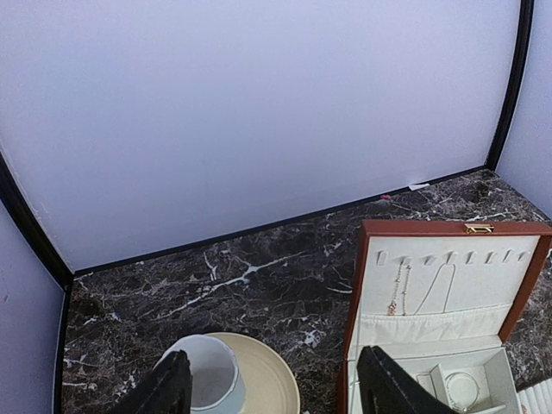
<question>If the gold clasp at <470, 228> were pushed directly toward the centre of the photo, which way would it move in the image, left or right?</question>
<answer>Left</answer>
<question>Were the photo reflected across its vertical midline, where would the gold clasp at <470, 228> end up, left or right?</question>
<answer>Left</answer>
